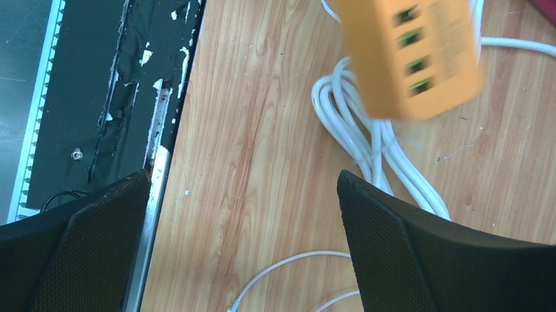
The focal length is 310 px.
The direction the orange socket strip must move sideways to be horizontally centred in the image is left.
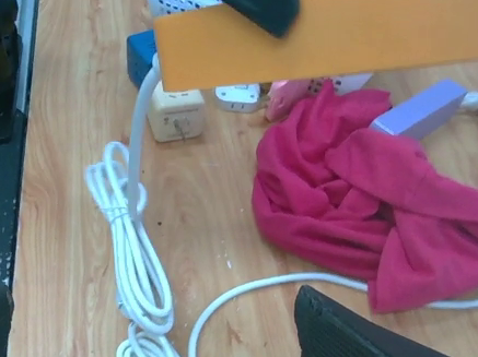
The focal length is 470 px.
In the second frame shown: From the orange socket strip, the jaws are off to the left as seen in the photo.
